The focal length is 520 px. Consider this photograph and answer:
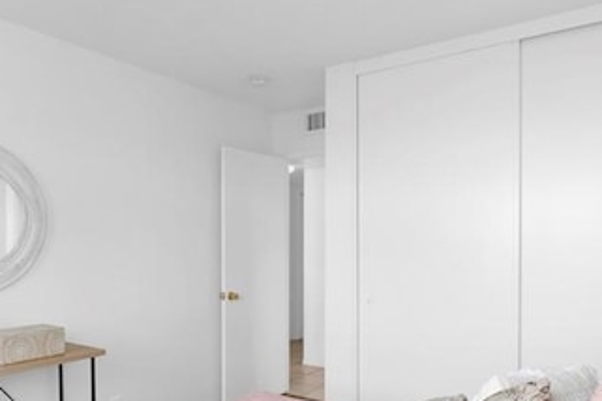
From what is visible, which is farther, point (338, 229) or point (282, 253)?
point (282, 253)

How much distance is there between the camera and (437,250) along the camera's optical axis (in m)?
3.17

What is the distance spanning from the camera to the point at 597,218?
9.10 feet

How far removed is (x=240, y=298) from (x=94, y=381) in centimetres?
142

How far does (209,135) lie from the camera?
407cm

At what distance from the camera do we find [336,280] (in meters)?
3.47

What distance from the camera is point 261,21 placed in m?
2.87

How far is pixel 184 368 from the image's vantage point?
145 inches

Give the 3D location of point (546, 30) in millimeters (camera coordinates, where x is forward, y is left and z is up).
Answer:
(2957, -1275, 871)

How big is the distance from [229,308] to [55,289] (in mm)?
1415

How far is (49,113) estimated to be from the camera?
2955 millimetres

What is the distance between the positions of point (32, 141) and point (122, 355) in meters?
1.42

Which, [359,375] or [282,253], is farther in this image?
[282,253]

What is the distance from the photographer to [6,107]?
9.00 ft

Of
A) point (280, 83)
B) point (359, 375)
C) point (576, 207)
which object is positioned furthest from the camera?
point (280, 83)

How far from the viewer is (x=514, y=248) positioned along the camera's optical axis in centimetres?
295

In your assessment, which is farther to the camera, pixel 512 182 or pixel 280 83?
pixel 280 83

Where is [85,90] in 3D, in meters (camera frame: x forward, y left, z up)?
(3.17, 1.32, 0.65)

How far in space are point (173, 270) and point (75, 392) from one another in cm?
105

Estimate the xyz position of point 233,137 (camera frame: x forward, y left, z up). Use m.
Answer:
(4.32, 0.57, 0.50)

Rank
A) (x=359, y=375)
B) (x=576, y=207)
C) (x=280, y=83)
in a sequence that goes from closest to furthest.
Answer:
(x=576, y=207), (x=359, y=375), (x=280, y=83)

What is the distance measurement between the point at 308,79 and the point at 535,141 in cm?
160

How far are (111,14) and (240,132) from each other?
69.6 inches
